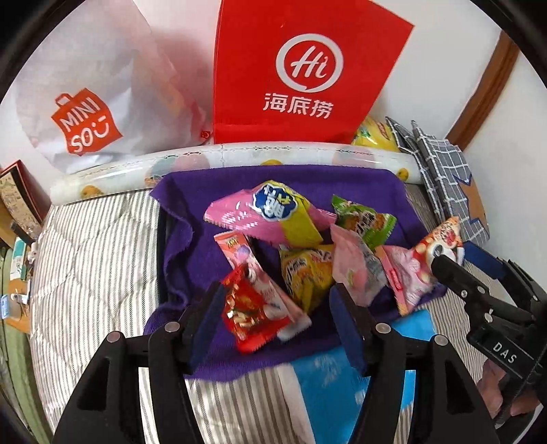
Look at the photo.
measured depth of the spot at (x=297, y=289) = 17 centimeters
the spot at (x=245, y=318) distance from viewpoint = 15 centimeters
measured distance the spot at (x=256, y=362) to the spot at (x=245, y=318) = 4 centimeters
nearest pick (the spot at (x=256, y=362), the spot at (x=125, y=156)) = the spot at (x=256, y=362)
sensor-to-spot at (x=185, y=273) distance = 19 centimeters
